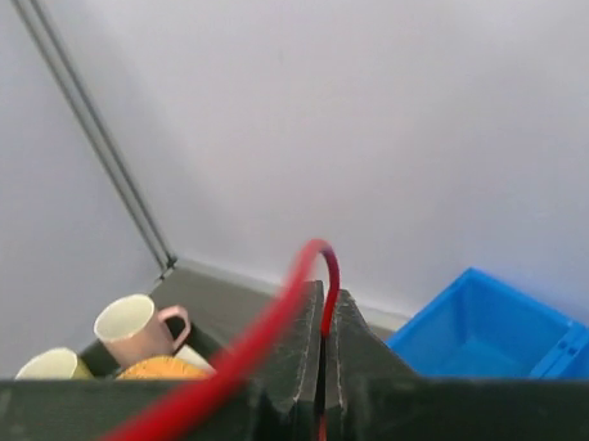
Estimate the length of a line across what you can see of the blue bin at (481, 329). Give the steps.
True span ≈ 14.5 cm
Opposite edges: (425, 309), (545, 371)
Apparent span = sqrt((545 - 425)^2 + (371 - 309)^2) = 135 px
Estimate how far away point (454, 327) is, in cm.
63.6
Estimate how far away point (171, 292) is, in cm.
89.7
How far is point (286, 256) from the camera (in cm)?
79.6
